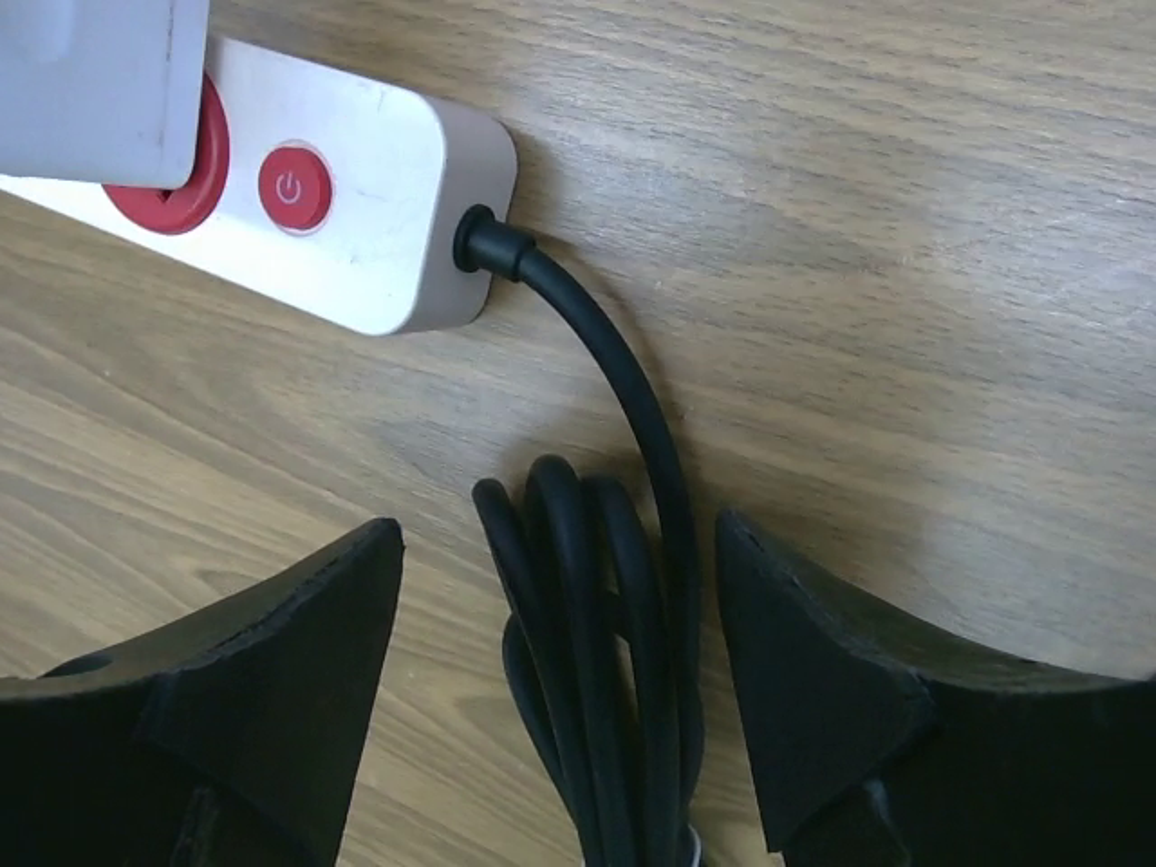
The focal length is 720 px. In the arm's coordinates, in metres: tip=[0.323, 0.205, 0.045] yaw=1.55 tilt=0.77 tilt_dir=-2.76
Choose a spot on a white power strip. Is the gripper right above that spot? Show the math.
White power strip: at (367, 170)
Spot straight below the gripper: (556, 530)
Error right in the image ~ -0.027 m
Error up in the image ~ 0.071 m
Image right, in the arm's axes = (cos(yaw), sin(yaw)) = (cos(1.55), sin(1.55)) = (0.021, 1.000)
Image up, in the arm's axes = (-sin(yaw), cos(yaw)) = (-1.000, 0.021)
Move = error right * image right + error up * image up = -0.027 * (0.021, 1.000) + 0.071 * (-1.000, 0.021) = (-0.072, -0.026) m
New position = tip + move = (0.323, 0.205) + (-0.072, -0.026) = (0.251, 0.179) m
Distance to move = sqrt((-0.072)**2 + (-0.026)**2) = 0.077 m
Lined up (within 0.02 m)? 0.077 >= 0.02, so no
